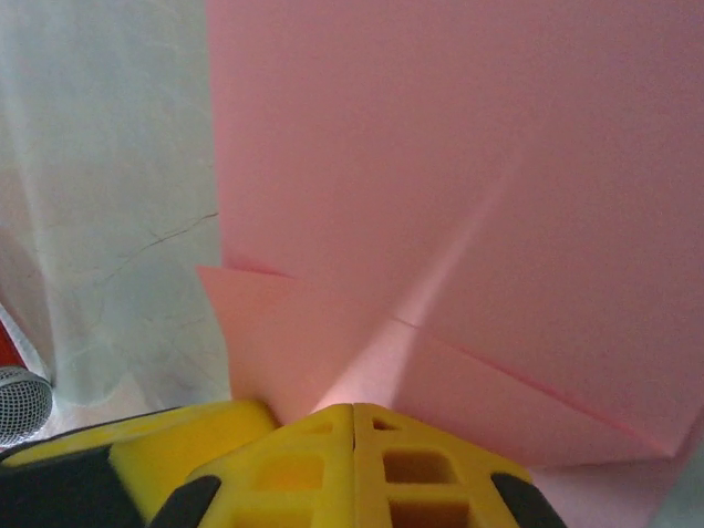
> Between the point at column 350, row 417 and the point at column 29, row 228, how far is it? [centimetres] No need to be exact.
That's roughly 23 centimetres.
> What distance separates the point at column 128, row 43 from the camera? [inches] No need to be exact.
Depth: 5 inches.
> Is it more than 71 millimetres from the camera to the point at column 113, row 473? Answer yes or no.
yes
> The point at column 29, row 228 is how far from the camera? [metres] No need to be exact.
0.23 metres, roughly.
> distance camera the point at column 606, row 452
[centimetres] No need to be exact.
Roughly 6 centimetres.
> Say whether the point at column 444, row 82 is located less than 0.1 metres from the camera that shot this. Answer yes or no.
yes
